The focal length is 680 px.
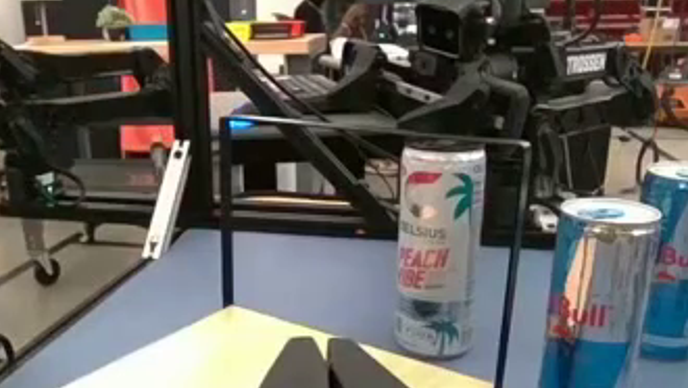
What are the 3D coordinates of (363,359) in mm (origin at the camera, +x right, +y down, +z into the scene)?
(3, 23, 94)

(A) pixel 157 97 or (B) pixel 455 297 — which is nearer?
(B) pixel 455 297

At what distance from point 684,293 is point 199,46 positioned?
1.720 ft

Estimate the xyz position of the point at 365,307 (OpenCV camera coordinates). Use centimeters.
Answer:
(1.8, 10.0, 59.0)

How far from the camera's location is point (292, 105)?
0.77m

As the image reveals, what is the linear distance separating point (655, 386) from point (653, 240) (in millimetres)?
143

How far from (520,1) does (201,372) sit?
1.517 feet

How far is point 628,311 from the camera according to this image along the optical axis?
400 mm

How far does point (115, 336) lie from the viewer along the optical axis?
517mm

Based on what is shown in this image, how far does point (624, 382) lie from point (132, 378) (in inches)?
11.39

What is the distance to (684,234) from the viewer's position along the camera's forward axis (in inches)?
19.60

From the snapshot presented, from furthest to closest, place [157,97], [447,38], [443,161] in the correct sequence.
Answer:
[157,97], [447,38], [443,161]

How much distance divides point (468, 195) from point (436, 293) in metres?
0.07

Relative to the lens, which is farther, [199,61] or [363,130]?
[199,61]

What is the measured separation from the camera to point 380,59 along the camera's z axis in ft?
2.14

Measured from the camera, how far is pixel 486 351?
0.52m

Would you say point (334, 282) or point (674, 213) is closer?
point (674, 213)

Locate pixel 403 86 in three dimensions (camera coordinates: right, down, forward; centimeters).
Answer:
(5.2, -9.7, 63.7)

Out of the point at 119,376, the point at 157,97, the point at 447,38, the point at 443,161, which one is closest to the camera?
the point at 119,376

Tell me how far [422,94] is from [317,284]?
0.20m

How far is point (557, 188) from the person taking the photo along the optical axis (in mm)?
746

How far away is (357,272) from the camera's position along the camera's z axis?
68.2 centimetres

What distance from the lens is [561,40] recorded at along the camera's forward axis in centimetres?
70.6
